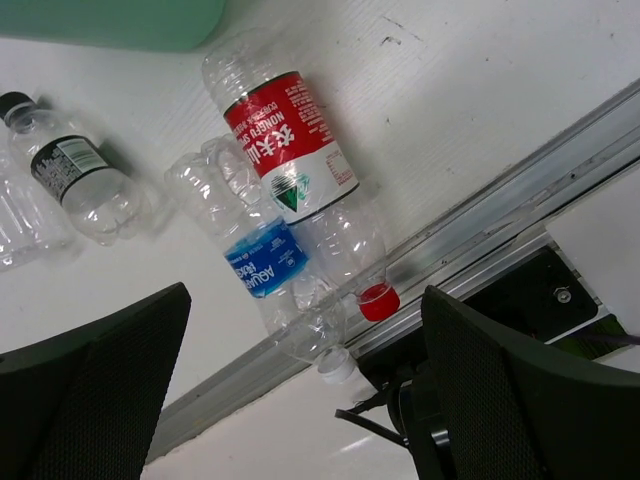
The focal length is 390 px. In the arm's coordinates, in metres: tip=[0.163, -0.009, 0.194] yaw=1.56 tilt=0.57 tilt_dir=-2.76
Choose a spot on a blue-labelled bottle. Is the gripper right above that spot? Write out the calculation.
Blue-labelled bottle: at (262, 262)
Going straight down, the gripper lands at: (368, 187)
Offset right in the image: about -0.070 m
Offset up in the image: about -0.050 m
Image right, in the arm's axes = (cos(yaw), sin(yaw)) = (cos(1.56), sin(1.56)) = (0.011, 1.000)
Image up, in the arm's axes = (-sin(yaw), cos(yaw)) = (-1.000, 0.011)
Move = offset right * image right + offset up * image up = -0.070 * (0.011, 1.000) + (-0.050) * (-1.000, 0.011) = (0.049, -0.071) m
Goal = tip + move = (0.163, -0.009) + (0.049, -0.071) = (0.212, -0.080) m
Length of the move = sqrt(0.049^2 + (-0.071)^2) = 0.086 m
Lined up (within 0.02 m)? 0.086 >= 0.02, so no
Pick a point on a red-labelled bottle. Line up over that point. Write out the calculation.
Red-labelled bottle: at (290, 149)
Going straight down, the gripper lands at: (368, 187)
Offset right in the image: about -0.045 m
Offset up in the image: about 0.036 m
Image right, in the arm's axes = (cos(yaw), sin(yaw)) = (cos(1.56), sin(1.56)) = (0.011, 1.000)
Image up, in the arm's axes = (-sin(yaw), cos(yaw)) = (-1.000, 0.011)
Move = offset right * image right + offset up * image up = -0.045 * (0.011, 1.000) + 0.036 * (-1.000, 0.011) = (-0.036, -0.045) m
Goal = tip + move = (0.163, -0.009) + (-0.036, -0.045) = (0.127, -0.054) m
Length of the move = sqrt((-0.036)^2 + (-0.045)^2) = 0.058 m
Already lined up (within 0.02 m)? 0.058 >= 0.02, so no
